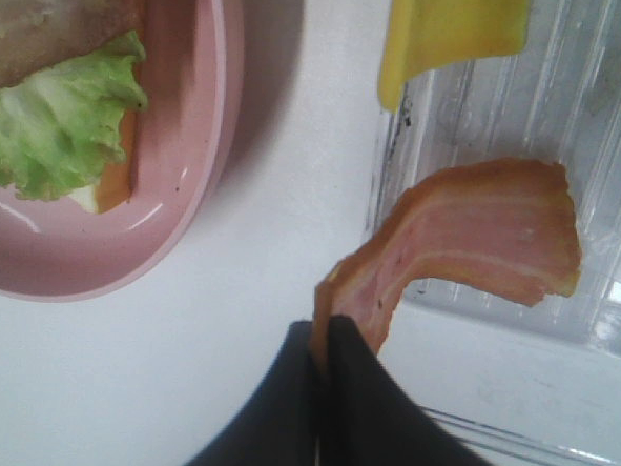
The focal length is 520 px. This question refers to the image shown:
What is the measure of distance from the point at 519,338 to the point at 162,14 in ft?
0.541

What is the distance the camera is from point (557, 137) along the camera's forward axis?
0.159m

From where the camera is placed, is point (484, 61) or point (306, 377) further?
point (484, 61)

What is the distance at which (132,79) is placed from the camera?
0.160 meters

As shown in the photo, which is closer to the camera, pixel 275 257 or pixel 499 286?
pixel 499 286

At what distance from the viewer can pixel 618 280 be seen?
172 mm

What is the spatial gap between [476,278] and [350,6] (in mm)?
96

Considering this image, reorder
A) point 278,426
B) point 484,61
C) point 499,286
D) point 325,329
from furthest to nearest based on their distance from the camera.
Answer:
point 499,286 > point 484,61 > point 325,329 > point 278,426

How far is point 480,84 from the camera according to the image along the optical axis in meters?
0.159

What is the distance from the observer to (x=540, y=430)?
204 mm

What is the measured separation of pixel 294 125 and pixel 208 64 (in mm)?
35

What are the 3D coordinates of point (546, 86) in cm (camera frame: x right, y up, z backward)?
(6.9, 4.3, -15.4)

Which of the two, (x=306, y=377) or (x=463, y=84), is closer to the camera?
(x=306, y=377)

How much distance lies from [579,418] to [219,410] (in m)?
0.153

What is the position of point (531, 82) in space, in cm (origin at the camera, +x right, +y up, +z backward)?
(6.5, 4.4, -15.5)

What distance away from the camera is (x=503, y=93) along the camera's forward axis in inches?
6.22

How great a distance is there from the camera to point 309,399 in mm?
90

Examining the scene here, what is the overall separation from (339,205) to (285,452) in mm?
128

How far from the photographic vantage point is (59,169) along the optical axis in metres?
0.186

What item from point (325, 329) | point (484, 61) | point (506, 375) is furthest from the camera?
point (506, 375)

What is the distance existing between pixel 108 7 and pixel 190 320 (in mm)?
134

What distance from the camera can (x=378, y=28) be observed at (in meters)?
0.162

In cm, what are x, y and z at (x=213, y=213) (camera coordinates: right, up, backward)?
(-3.8, 0.8, -20.8)
